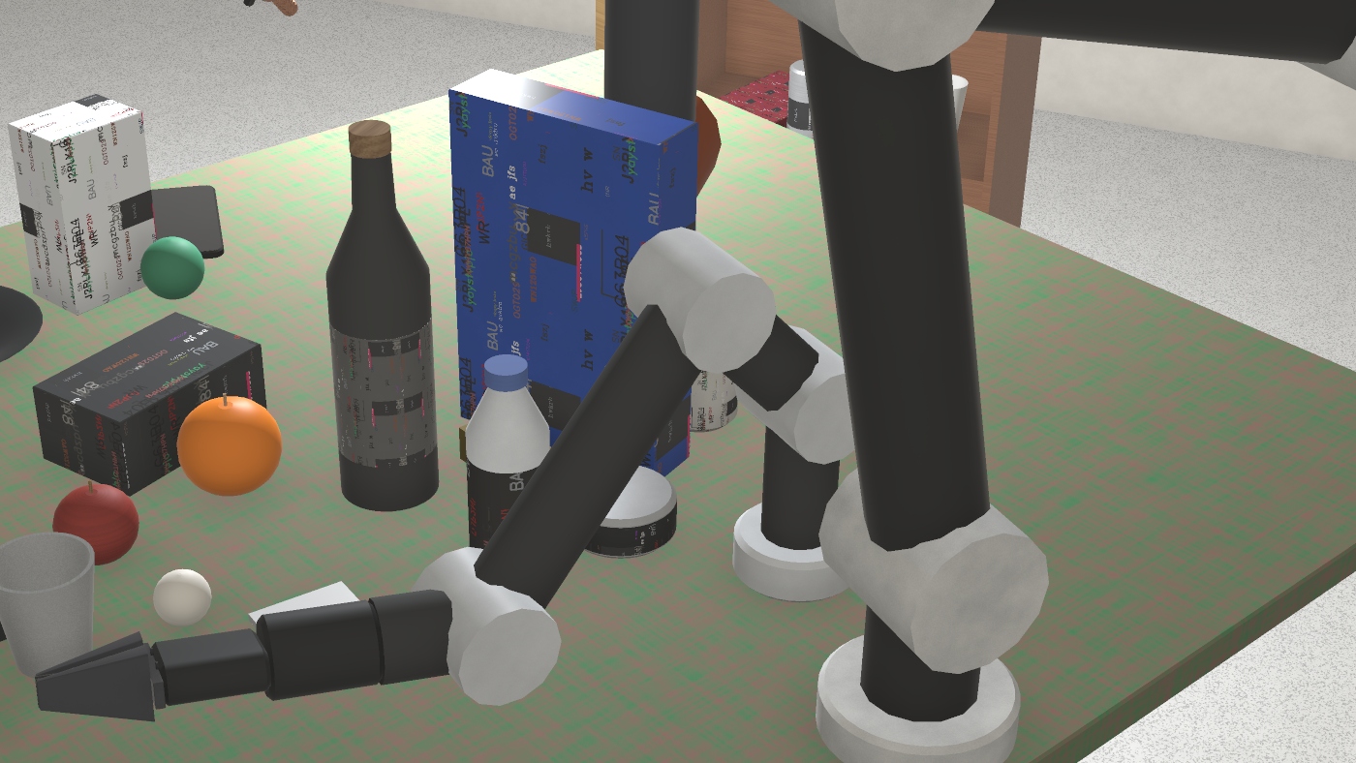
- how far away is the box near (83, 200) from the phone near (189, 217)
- 0.20 metres
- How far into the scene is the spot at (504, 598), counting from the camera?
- 1.28 metres
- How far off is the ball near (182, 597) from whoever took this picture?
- 1.42 metres
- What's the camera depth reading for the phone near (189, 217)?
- 2.01 metres
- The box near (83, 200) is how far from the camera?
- 1.81 metres
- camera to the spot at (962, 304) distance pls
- 1.17 metres
